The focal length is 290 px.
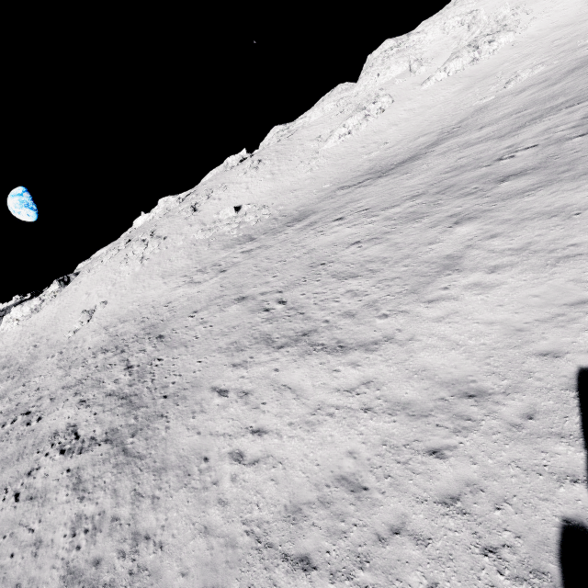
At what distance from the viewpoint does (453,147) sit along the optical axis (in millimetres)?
24688

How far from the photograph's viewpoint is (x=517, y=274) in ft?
34.7

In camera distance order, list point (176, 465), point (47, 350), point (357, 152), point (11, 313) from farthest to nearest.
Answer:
point (11, 313)
point (357, 152)
point (47, 350)
point (176, 465)

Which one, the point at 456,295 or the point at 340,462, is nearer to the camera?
the point at 340,462

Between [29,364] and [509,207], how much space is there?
44.1m

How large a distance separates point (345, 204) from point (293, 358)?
700 inches

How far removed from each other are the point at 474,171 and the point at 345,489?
1919 cm

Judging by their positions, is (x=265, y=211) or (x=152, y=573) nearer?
(x=152, y=573)

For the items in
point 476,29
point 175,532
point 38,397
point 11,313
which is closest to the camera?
point 175,532

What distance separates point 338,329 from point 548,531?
8.57m

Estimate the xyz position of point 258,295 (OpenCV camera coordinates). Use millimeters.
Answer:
(-2308, 90, 19188)

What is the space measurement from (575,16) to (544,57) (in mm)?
7972

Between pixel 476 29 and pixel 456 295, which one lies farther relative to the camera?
pixel 476 29

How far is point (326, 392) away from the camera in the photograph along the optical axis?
34.8ft

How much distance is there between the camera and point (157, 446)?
39.5 ft

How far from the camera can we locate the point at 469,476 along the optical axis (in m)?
6.77

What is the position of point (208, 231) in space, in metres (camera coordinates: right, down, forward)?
(-11.00, -8.06, 37.66)

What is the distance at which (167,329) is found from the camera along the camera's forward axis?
21.4m

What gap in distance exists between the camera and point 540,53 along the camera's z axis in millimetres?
32281

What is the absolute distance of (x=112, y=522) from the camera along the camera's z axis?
9984 mm

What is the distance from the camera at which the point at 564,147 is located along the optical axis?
15.0 m

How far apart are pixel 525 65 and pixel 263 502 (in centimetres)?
4705

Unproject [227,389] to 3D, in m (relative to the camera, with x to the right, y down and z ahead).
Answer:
(-2.98, 4.26, 13.17)
